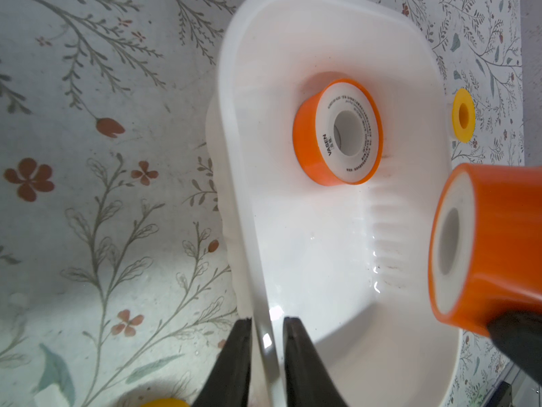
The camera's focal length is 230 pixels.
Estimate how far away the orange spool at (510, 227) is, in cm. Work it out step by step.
Real size ≈ 4.8 cm
Opposite edges: (508, 311), (513, 166)
Size in pixels = √((513 - 508)² + (311 - 166)²) = 145 px
Depth = focal length · real size / size in pixels = 230 · 4.8 / 145 = 7.6 cm
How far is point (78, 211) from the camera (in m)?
0.11
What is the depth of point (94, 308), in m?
0.12
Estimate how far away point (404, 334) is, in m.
0.19
